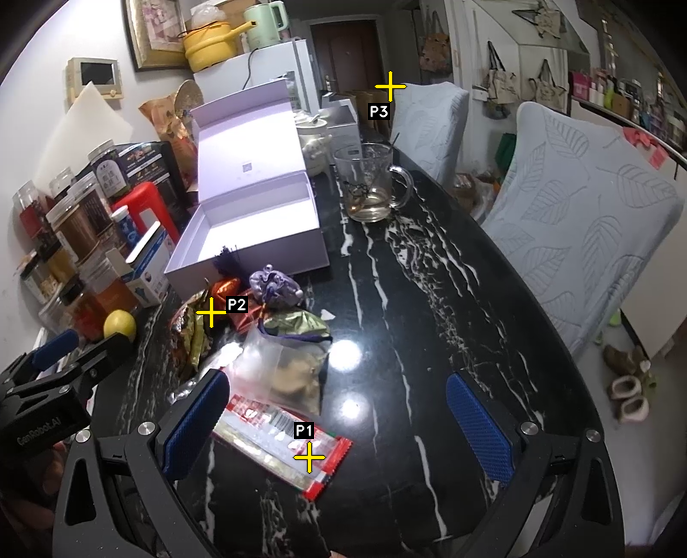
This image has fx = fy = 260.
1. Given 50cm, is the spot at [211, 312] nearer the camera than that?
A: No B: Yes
B
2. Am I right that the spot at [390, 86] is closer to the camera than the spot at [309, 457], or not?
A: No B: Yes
A
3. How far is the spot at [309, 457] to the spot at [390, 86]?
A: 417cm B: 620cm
A
